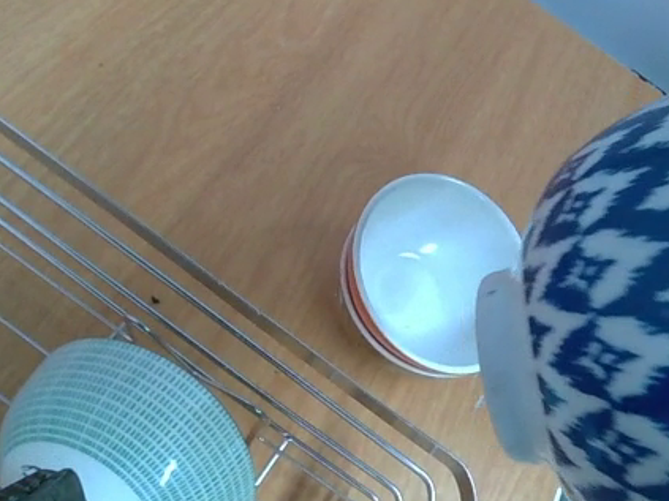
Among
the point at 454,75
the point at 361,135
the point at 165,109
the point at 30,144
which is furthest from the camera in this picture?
the point at 454,75

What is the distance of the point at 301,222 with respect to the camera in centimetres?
42.7

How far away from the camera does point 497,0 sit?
580 mm

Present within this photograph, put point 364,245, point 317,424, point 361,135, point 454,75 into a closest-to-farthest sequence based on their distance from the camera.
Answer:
1. point 364,245
2. point 317,424
3. point 361,135
4. point 454,75

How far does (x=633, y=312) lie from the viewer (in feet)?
0.32

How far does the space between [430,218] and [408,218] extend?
15mm

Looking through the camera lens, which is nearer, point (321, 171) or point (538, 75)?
point (321, 171)

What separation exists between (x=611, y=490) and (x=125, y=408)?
0.18 m

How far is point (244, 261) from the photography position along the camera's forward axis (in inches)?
15.93

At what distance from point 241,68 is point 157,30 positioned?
0.06 meters

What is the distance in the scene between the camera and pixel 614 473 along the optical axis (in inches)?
4.02

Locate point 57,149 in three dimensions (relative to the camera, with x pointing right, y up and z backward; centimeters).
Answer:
(-17.3, 6.3, -40.3)

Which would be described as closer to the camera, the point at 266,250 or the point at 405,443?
the point at 405,443

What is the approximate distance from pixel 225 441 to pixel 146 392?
0.119 feet

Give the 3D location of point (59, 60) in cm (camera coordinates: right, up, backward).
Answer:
(-18.3, 12.6, -43.1)

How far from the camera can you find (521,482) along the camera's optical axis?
0.39 metres

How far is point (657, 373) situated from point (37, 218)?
1.213ft

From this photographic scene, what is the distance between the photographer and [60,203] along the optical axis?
1.170 ft

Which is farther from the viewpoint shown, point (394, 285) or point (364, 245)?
point (394, 285)

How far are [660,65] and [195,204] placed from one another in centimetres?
51.9

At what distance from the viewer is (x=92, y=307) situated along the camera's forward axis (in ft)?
1.21

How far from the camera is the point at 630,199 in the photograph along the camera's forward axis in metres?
0.10

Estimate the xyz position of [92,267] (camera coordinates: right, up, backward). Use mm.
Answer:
(-143, -11, -376)
